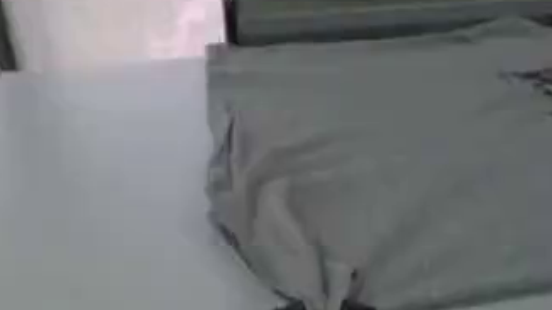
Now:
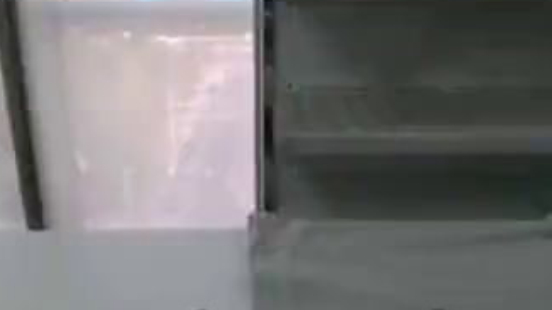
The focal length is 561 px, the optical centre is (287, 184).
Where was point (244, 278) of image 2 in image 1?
[198, 79]
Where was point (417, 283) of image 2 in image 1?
[337, 73]
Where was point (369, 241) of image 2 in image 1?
[304, 56]
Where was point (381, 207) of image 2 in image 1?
hidden
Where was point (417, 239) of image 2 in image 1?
[343, 52]
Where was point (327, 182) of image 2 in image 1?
hidden
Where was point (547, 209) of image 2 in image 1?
hidden
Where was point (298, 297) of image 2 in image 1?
[241, 85]
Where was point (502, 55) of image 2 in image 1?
out of view
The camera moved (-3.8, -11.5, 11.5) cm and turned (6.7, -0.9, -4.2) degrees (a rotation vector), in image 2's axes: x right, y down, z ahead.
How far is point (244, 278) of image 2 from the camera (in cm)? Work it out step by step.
Same point in image 1: (198, 79)
Lens distortion: small
Corrected for the turn = (198, 79) rotated by (-6.7, 0.9, 4.2) degrees = (214, 140)
Parallax in y = 140 - 278 = -138 px
Pixels from centre = 140 - 184 = -44 px
Depth = (focal length * move down - pixels from centre * move ahead) / parallax = (561 * (-11.5) - (-44) * 11.5) / (-138) = (-6451.5 - (-506)) / (-138) = -5945.5 / (-138) = 43.1 cm
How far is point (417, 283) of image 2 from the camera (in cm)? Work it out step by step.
Same point in image 1: (337, 73)
Lens distortion: small
Corrected for the turn = (337, 73) rotated by (-6.7, 0.9, 4.2) degrees = (351, 144)
Parallax in y = 144 - 283 = -139 px
Pixels from centre = 144 - 184 = -40 px
Depth = (focal length * move down - pixels from centre * move ahead) / parallax = (561 * (-11.5) - (-40) * 11.5) / (-139) = (-6451.5 - (-460)) / (-139) = -5991.5 / (-139) = 43.1 cm
